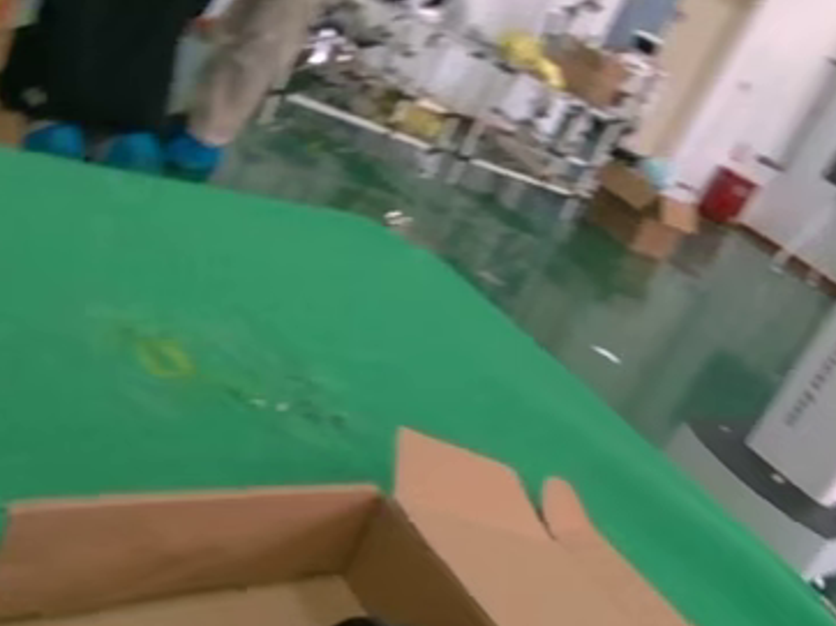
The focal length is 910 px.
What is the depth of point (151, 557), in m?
0.368
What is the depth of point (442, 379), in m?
0.728
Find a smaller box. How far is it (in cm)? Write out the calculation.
Location: (631, 211)
Endpoints: (600, 187), (679, 240)
Size in pixels = √((679 − 600)² + (240 − 187)²) = 95 px
Physical size ≈ 59.5 cm
Depth = focal length × physical size / size in pixels = 910 × 59.5 / 95 = 569.9 cm
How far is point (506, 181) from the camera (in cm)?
552.5
